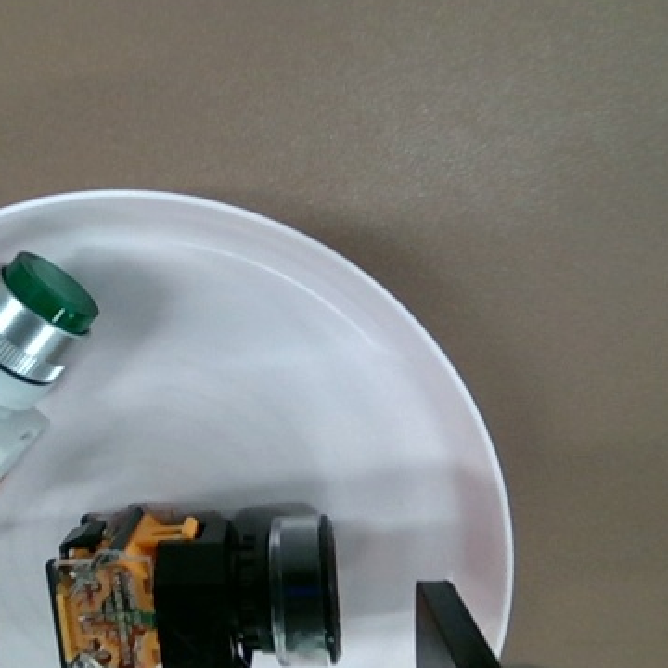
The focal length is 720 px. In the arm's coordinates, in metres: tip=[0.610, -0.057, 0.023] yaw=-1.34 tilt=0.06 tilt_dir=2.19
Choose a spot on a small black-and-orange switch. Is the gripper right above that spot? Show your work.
Small black-and-orange switch: at (195, 600)
Where the gripper would land: (203, 596)
Gap right in the image ≈ -0.001 m
Gap up in the image ≈ -0.002 m
Image right, in the arm's axes = (cos(yaw), sin(yaw)) = (cos(-1.34), sin(-1.34)) = (0.229, -0.973)
Image up, in the arm's axes = (-sin(yaw), cos(yaw)) = (0.973, 0.229)
Move = gap right * image right + gap up * image up = -0.001 * (0.229, -0.973) + (-0.002) * (0.973, 0.229) = (-0.002, 0.001) m
Goal = tip + move = (0.610, -0.057) + (-0.002, 0.001) = (0.608, -0.056) m
Length of the move = sqrt((-0.002)^2 + 0.001^2) = 0.002 m
Lined up (within 0.02 m)? 0.002 < 0.02, so yes
